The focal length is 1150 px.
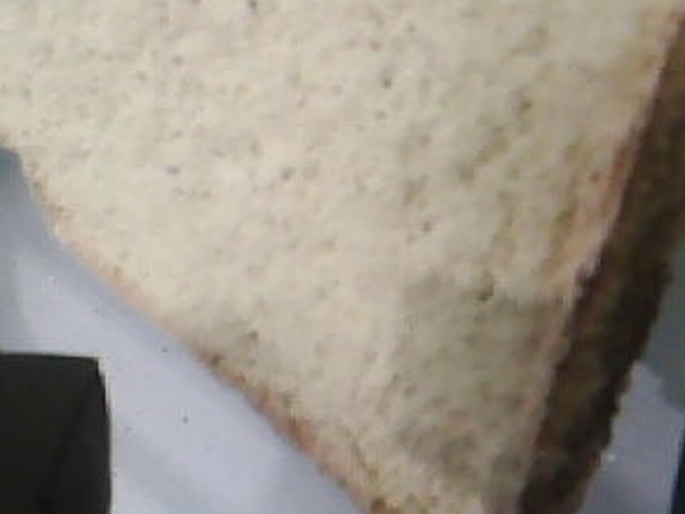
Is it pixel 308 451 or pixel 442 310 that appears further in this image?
pixel 308 451

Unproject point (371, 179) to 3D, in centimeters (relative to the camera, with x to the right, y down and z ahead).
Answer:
(0.3, -0.9, 13.5)

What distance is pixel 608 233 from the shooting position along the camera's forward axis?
11.6cm

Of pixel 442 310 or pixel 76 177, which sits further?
pixel 76 177

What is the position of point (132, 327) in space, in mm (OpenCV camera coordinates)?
(-45, 15, 254)

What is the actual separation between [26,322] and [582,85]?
206 millimetres

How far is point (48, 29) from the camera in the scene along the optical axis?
174mm

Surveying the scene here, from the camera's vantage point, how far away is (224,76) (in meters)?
0.149

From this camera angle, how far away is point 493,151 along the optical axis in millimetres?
123

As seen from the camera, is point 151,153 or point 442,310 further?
point 151,153

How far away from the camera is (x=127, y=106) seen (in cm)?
16.4

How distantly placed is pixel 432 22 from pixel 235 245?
0.149 feet

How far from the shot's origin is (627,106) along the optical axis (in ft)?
0.371

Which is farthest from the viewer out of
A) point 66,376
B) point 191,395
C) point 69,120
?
point 191,395

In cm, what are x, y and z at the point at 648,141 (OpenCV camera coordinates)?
(3.0, -1.1, 11.3)

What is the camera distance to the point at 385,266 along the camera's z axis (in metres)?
0.137

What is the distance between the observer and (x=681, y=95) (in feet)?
0.369

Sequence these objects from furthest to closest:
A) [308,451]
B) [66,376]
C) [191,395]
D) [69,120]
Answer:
[191,395]
[69,120]
[308,451]
[66,376]

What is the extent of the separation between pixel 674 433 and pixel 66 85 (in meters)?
0.101

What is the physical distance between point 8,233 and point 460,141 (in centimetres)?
18.5

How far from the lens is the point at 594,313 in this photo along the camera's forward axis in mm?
120

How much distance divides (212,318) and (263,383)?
0.013 m
